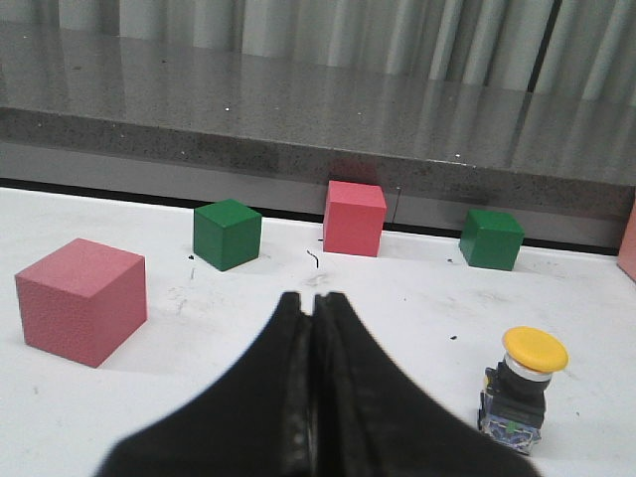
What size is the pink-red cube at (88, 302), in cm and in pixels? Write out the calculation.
Actual size ≈ 9.3 cm
Endpoints: (16, 282), (145, 319)
Size in the image = sqrt((145 - 16)^2 + (319 - 282)^2) = 134 px
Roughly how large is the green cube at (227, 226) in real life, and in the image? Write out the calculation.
Actual size ≈ 7.0 cm
Endpoints: (226, 269), (228, 200)
Size in the image = sqrt((228 - 226)^2 + (269 - 200)^2) = 69 px
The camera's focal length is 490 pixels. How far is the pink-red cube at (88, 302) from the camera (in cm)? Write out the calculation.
Distance = focal length * actual size / size in the image = 490 * 9.3 / 134 = 34.0 cm
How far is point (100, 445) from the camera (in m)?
0.284
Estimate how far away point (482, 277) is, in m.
0.516
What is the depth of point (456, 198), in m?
0.571
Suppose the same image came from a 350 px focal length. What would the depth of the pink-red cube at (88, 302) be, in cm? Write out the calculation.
Distance = focal length * actual size / size in the image = 350 * 9.3 / 134 = 24.3 cm
